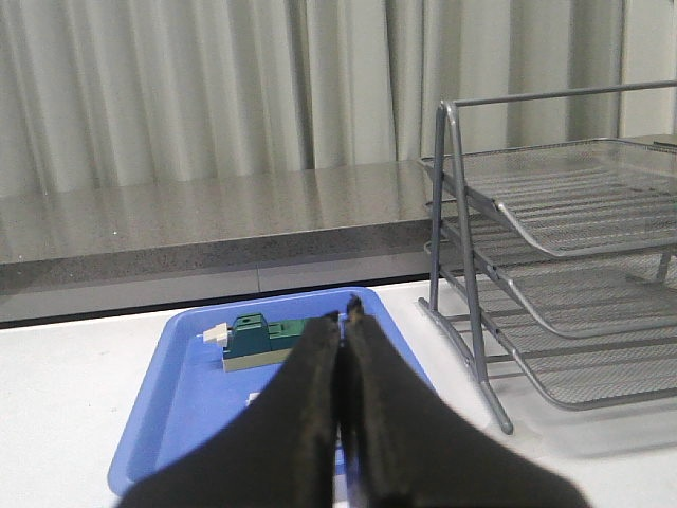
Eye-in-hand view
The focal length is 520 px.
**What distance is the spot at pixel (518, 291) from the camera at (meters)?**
0.394 m

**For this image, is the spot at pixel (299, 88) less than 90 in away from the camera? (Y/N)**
Y

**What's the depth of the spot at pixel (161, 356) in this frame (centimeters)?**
55.0 cm

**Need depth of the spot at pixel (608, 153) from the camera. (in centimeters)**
67.5 cm

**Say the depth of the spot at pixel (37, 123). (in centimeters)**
126.7 cm

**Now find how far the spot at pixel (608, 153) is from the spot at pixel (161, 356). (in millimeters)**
596 mm

